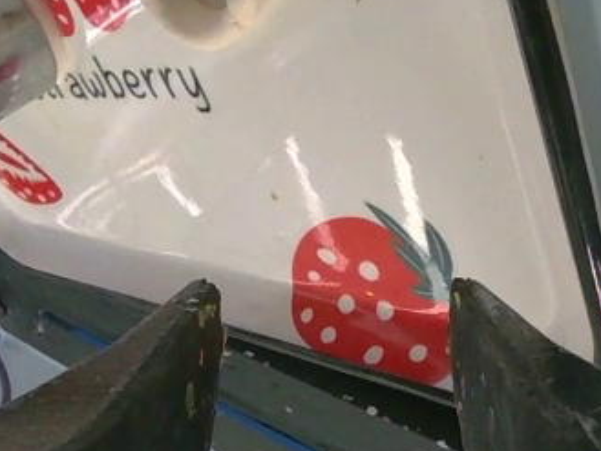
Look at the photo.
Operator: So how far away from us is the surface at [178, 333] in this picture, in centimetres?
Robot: approx. 11.2 centimetres
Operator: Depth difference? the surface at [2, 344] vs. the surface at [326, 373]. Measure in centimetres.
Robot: approx. 30.5 centimetres
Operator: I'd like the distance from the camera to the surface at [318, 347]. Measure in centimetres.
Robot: approx. 27.7 centimetres
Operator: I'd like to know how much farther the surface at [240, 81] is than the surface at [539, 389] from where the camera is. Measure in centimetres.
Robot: approx. 13.6 centimetres
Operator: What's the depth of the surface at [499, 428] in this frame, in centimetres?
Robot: approx. 10.1 centimetres
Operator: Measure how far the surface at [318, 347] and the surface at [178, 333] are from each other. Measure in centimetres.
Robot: approx. 16.9 centimetres
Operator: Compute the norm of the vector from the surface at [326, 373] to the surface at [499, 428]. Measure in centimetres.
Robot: approx. 21.9 centimetres
